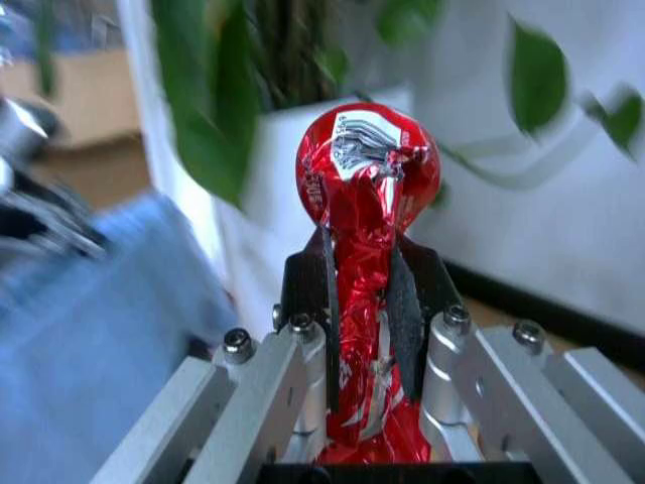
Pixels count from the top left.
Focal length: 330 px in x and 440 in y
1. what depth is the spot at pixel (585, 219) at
Close to 58.7 centimetres.
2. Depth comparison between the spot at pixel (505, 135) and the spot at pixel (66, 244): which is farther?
I think the spot at pixel (505, 135).
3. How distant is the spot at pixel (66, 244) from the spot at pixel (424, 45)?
It's about 73.0 centimetres.
